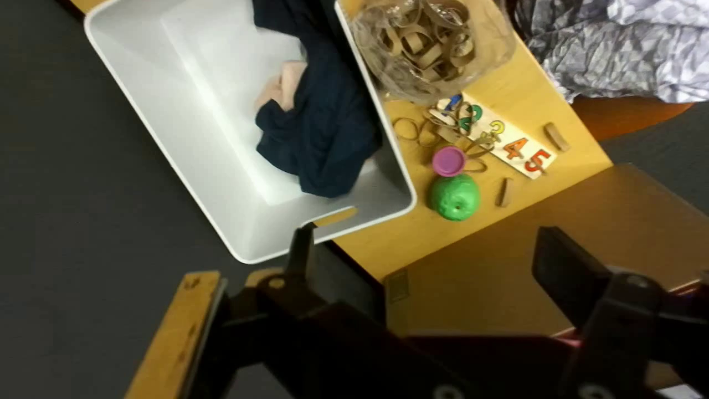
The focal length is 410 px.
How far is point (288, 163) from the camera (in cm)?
59.7
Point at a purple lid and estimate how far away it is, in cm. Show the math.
Location: (449, 160)
Edge pixels: (432, 161), (466, 161)
Size in pixels = 466 − 432 = 34 px
Actual size ≈ 5.2 cm
Distance from the camera = focal length × actual size ÷ size in pixels = 410 × 5.2 ÷ 34 = 62.7 cm
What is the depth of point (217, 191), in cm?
61.2
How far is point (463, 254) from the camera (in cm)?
72.5
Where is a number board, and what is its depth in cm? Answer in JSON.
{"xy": [509, 142], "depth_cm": 65.6}
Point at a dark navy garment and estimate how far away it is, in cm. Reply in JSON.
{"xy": [332, 128], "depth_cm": 52.9}
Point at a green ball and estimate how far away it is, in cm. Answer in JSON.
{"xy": [456, 198], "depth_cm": 64.1}
